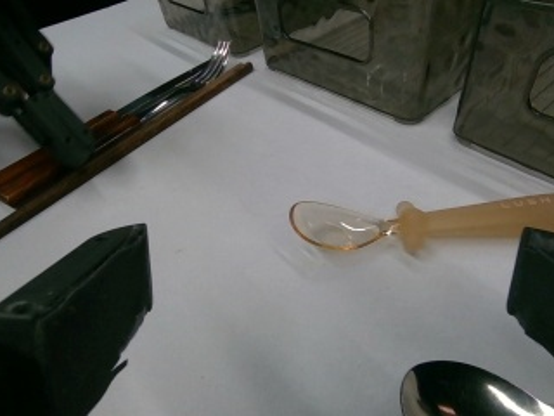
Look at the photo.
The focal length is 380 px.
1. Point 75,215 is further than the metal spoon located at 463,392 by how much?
4.4 inches
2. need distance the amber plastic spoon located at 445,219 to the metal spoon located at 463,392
3.0 inches
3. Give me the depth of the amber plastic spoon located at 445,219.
6.5 inches
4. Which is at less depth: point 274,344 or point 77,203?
point 274,344
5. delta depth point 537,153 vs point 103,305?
4.4 inches
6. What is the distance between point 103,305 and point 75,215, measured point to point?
6.9 inches
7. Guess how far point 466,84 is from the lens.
7.4 inches
